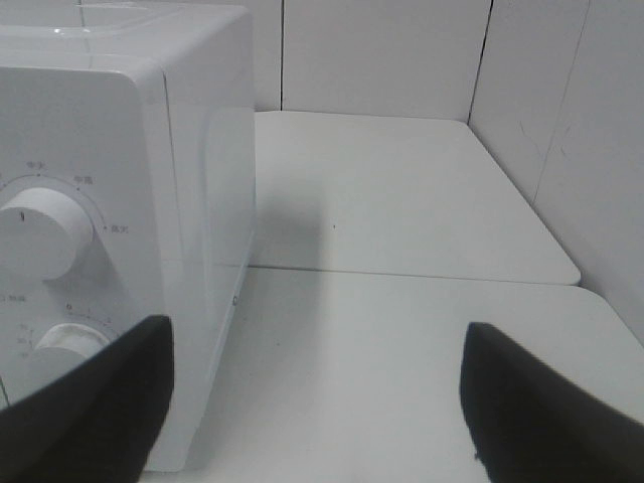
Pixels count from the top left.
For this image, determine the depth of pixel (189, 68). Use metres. It's about 0.257 m away.
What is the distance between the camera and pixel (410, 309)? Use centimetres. That's 47.9 cm.
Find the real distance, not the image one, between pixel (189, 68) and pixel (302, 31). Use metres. About 0.675 m.
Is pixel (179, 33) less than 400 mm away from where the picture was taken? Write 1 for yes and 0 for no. 1
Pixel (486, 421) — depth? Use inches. It's about 4.2 in away.
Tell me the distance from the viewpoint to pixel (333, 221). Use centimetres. I'd say 62.4 cm.
